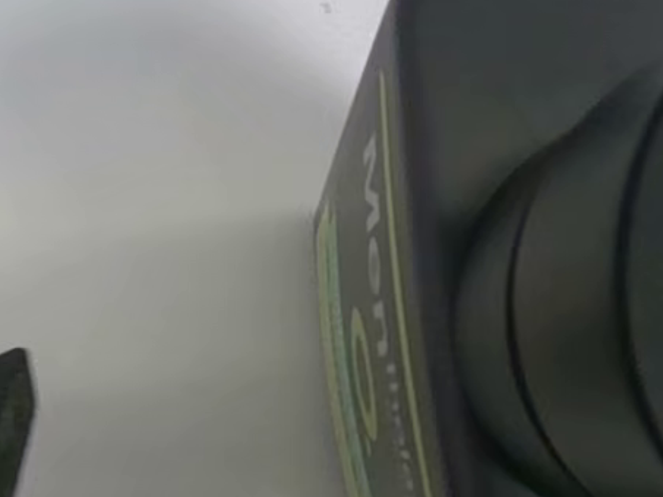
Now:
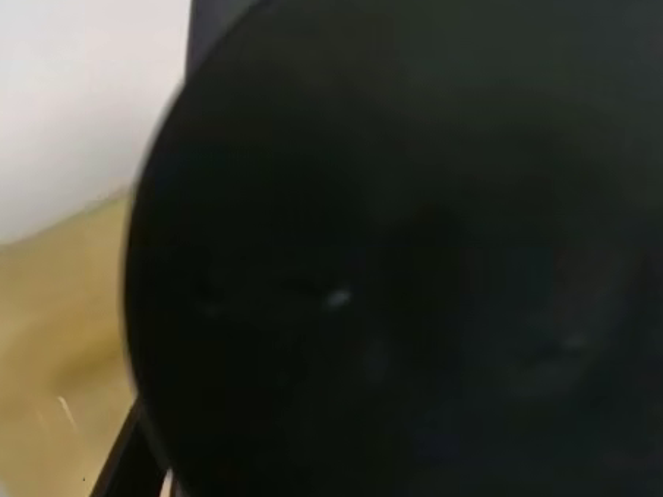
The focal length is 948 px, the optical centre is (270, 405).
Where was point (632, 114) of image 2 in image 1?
moved
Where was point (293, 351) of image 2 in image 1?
moved
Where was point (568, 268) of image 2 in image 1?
moved
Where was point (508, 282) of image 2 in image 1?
moved
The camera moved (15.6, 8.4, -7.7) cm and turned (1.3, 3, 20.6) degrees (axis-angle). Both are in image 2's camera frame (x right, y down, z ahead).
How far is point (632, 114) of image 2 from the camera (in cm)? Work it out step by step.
In image 1: it moved, so can't triangulate
Depth ≈ 8.4 cm
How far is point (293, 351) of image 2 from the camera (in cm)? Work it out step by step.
In image 1: it moved, so can't triangulate
Depth ≈ 8.7 cm
